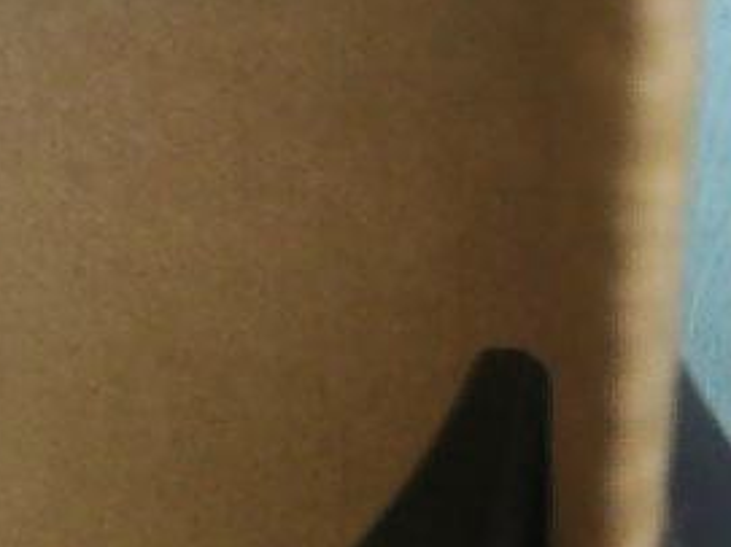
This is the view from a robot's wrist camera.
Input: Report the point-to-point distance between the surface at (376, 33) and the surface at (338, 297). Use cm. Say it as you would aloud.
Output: four centimetres
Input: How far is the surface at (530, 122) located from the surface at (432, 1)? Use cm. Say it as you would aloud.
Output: two centimetres
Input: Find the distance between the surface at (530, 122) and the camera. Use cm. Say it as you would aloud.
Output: seventeen centimetres
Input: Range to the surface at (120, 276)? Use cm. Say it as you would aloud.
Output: nineteen centimetres
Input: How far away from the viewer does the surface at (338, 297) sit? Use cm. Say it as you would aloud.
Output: eighteen centimetres
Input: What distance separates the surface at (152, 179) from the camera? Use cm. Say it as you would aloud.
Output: eighteen centimetres
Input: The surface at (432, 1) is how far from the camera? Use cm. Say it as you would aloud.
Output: seventeen centimetres
